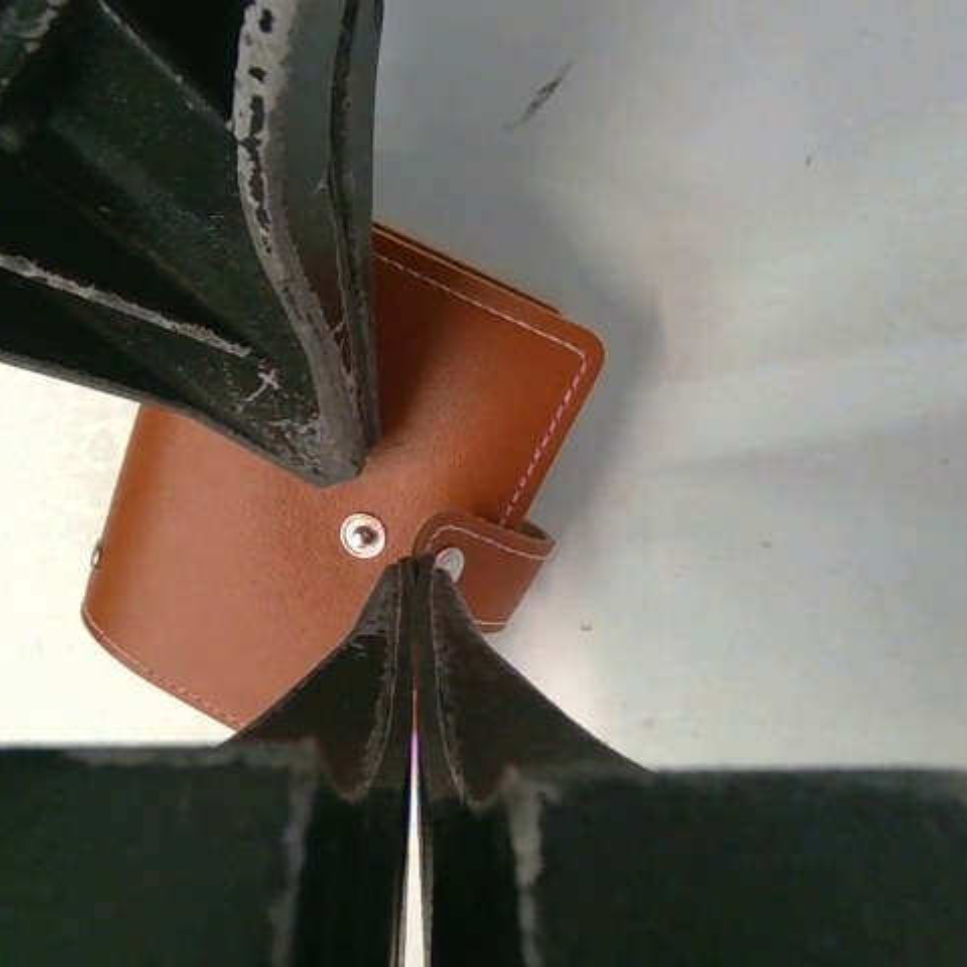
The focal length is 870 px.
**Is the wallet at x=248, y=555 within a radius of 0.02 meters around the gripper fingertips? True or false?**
false

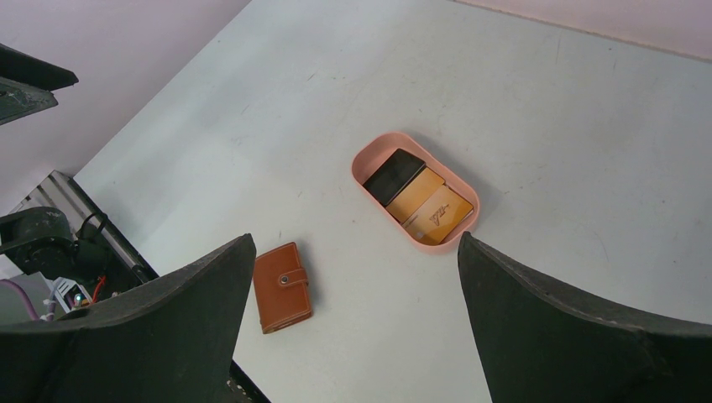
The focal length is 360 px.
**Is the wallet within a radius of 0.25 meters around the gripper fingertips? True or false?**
false

